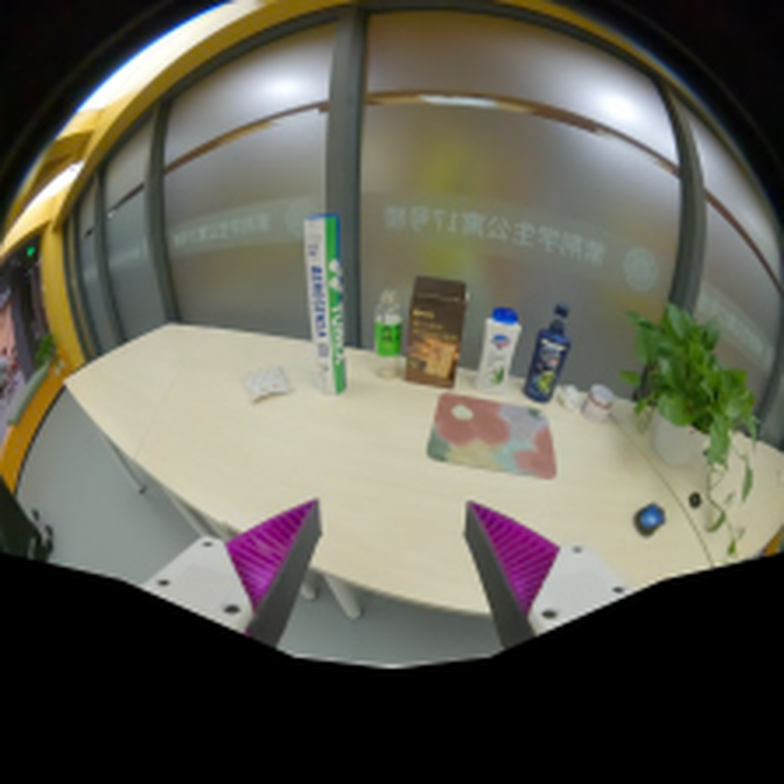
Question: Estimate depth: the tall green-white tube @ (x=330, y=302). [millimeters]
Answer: About 562 millimeters.

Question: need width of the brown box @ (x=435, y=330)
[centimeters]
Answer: About 10.5 centimeters.

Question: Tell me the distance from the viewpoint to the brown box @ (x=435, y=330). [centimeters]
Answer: About 64.0 centimeters.

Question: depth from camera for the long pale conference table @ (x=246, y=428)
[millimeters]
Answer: About 590 millimeters.

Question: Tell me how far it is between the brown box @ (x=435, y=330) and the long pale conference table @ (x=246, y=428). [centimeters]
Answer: About 45.2 centimeters.

